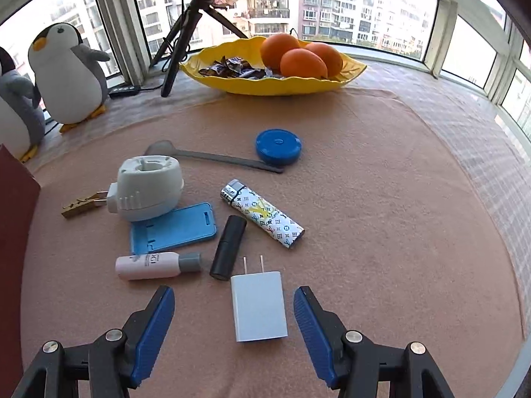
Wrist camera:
Prompt: Need to know the nearer one: the white wall charger located at (258, 300) or the yellow dish.
A: the white wall charger
B: the yellow dish
Response: A

Prompt: is the patterned lighter thinner than 5.4 cm across
A: Yes
B: No
Response: A

Prompt: Estimate the distance between the camera and the grey spoon.
A: 38.7 cm
B: 25.3 cm
Response: B

Prompt: Which one is closer to the lens, the black tube or the patterned lighter, in this image?
A: the patterned lighter
B: the black tube
Response: B

